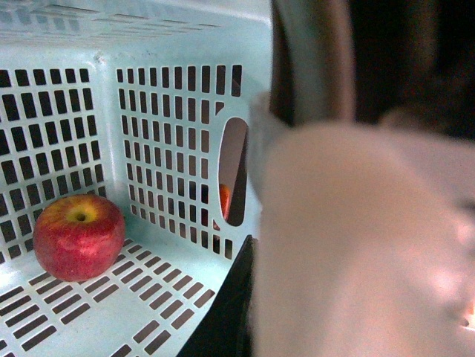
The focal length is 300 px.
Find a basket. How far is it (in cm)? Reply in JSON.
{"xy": [171, 149], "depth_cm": 28.3}
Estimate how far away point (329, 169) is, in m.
0.11
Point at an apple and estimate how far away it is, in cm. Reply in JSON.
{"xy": [78, 236], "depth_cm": 26.0}
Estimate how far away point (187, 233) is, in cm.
31.0
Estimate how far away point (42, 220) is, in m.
0.26
